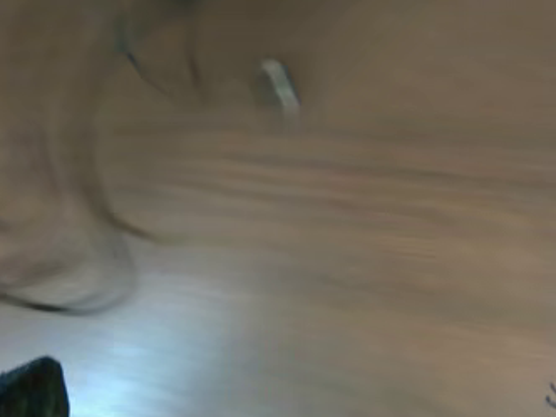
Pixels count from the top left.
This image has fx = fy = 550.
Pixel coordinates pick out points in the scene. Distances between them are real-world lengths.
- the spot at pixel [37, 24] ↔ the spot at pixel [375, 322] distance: 0.35 m
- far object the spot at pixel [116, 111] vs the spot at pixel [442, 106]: the spot at pixel [116, 111]
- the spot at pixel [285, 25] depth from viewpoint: 0.33 m
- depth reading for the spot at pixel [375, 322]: 0.31 m
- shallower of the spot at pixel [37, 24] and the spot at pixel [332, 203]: the spot at pixel [332, 203]
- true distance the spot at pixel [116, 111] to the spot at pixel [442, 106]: 0.24 m
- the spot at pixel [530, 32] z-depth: 0.27 m
